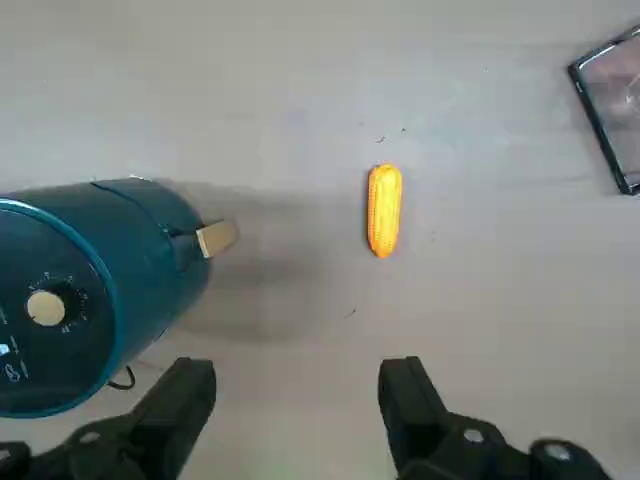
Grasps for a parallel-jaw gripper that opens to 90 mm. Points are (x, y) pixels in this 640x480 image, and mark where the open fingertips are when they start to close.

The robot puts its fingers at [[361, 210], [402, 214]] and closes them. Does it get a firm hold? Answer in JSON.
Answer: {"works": true}

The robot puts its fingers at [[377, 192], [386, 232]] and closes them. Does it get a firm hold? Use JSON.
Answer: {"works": false, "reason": "too_narrow"}

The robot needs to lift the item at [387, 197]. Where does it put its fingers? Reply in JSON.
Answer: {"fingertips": [[360, 210], [403, 212]]}

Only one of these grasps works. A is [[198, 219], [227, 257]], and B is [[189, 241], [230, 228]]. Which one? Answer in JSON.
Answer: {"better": "A", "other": "blocked"}

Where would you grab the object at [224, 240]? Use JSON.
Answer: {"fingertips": [[201, 221], [222, 256]]}

